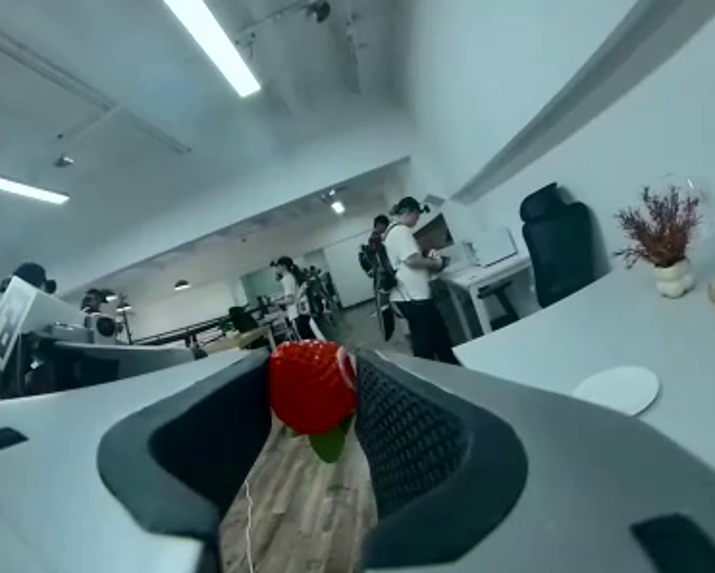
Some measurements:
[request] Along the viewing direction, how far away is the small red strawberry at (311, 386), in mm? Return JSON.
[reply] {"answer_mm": 106}
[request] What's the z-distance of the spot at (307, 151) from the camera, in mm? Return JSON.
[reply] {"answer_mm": 3056}
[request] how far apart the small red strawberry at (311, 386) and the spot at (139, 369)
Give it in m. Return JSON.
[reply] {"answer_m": 0.131}
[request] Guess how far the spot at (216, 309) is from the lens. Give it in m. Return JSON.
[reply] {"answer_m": 4.546}
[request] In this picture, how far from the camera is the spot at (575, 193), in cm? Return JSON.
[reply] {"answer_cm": 133.3}
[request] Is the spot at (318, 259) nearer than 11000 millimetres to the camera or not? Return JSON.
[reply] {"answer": true}
